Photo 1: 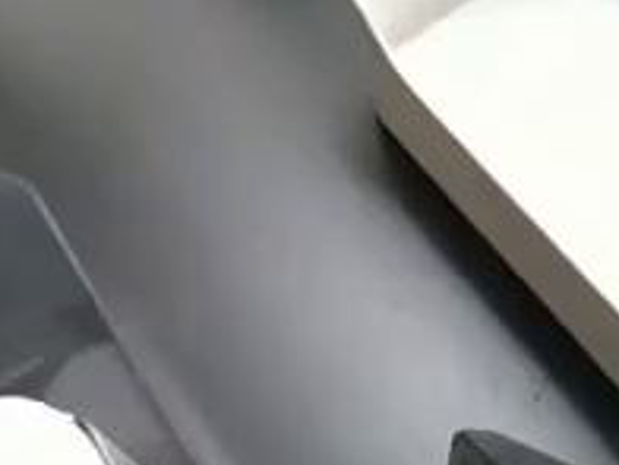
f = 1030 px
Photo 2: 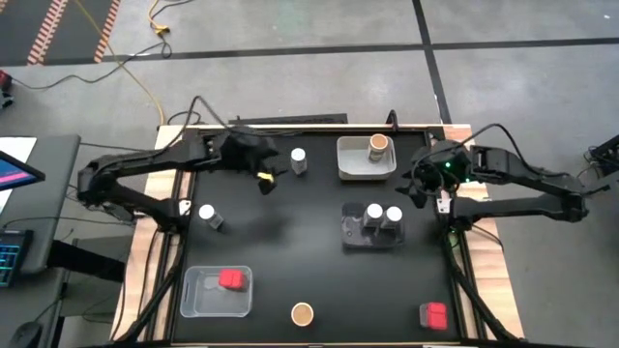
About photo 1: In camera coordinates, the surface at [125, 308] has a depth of 0.355m.
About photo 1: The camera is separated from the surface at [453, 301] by 0.348m.
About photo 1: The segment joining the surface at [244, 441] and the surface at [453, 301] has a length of 0.082m.
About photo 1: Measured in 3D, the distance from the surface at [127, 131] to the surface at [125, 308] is 0.071m.
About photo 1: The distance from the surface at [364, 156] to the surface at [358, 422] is 0.095m.
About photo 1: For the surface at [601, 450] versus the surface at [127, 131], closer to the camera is the surface at [601, 450].
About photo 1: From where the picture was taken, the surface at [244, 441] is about 0.333m away.
